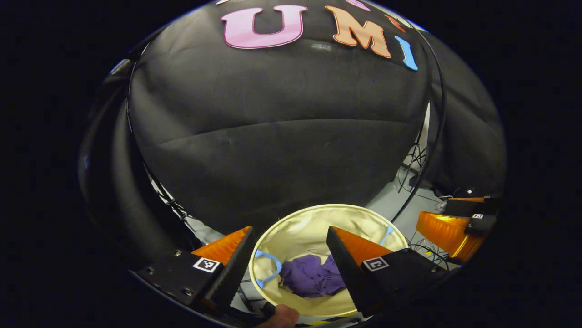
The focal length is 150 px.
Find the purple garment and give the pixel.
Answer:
[311, 280]

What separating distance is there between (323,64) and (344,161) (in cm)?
41.9

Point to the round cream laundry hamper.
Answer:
(309, 223)

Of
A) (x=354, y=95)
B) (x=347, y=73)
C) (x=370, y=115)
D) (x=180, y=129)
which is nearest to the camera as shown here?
(x=180, y=129)

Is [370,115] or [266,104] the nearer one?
[266,104]

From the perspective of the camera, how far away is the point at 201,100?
1.018 ft

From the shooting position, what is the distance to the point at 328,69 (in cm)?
35.1

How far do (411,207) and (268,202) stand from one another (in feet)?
3.655

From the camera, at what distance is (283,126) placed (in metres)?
0.428

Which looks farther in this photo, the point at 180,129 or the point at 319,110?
the point at 319,110

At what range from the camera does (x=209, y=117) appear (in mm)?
343

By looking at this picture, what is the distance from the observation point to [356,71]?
0.360m

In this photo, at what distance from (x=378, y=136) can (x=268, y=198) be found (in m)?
0.553

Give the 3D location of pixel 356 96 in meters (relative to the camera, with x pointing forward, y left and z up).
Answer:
(0.418, -0.231, 0.277)

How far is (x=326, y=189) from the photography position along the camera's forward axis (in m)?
0.636

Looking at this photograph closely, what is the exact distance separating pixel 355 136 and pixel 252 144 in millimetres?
374

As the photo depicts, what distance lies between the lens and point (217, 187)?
1.514 ft

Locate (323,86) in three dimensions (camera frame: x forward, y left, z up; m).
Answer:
(0.383, -0.103, 0.284)

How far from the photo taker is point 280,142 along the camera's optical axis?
1.488 feet
